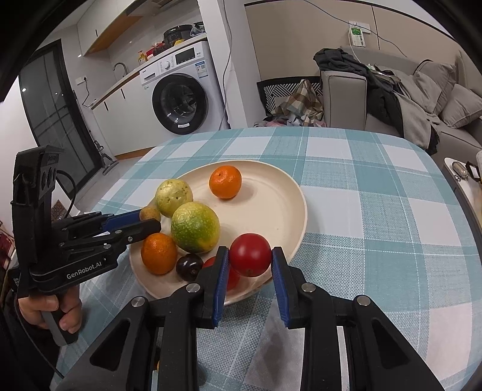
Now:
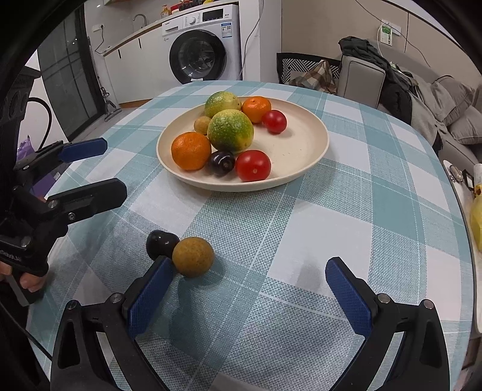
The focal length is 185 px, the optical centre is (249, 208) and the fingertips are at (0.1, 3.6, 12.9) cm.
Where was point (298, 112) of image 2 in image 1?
[272, 175]
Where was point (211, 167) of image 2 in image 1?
[179, 274]
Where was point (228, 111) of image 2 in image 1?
[185, 209]
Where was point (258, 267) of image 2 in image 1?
[235, 375]
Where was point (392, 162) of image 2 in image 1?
[389, 208]
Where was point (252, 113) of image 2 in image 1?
[219, 190]
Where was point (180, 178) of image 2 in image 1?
[151, 292]
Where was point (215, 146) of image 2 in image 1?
[181, 247]
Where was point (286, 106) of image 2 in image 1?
[258, 168]
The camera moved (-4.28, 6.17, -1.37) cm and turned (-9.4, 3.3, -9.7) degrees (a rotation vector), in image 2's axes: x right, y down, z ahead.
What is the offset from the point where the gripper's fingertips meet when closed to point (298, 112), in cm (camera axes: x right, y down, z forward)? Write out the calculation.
Same point in image 1: (272, 175)
Lens distortion: too large to triangulate
Depth ≈ 22.7 cm
Right of the camera ≈ 6.7 cm
Down from the camera ≈ -13.3 cm
Offset = (right, down, depth) - fingertips = (6.7, -13.3, 22.7) - (0.1, 3.6, 12.9) = (6.6, -16.9, 9.8) cm
Between the fingers? no
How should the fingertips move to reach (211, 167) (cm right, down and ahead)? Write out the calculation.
Same point in image 1: (179, 274)
Lens distortion: too large to triangulate
Depth ≈ 16.8 cm
Right of the camera ≈ -3.6 cm
Down from the camera ≈ -3.8 cm
Offset = (right, down, depth) - fingertips = (-3.6, -3.8, 16.8) - (0.1, 3.6, 12.9) = (-3.7, -7.4, 3.9) cm
Between the fingers? no
